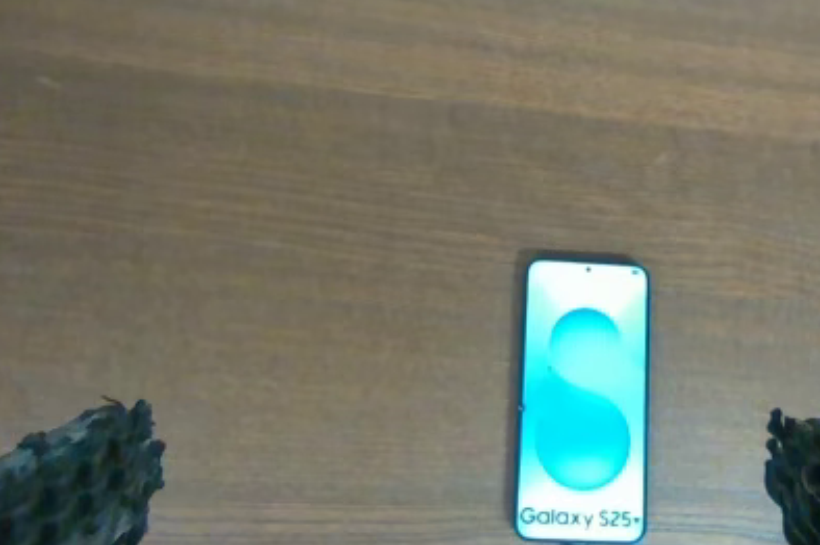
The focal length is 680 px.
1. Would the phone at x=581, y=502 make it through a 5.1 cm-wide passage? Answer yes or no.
no
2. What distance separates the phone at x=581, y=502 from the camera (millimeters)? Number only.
380
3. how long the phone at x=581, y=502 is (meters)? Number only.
0.158
